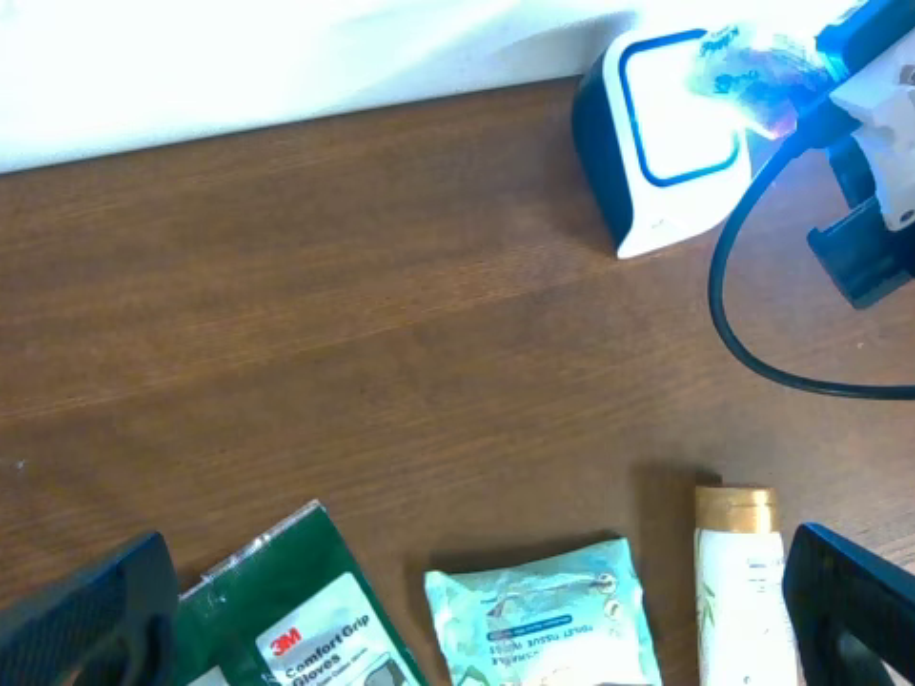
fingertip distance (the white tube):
33.1 cm.
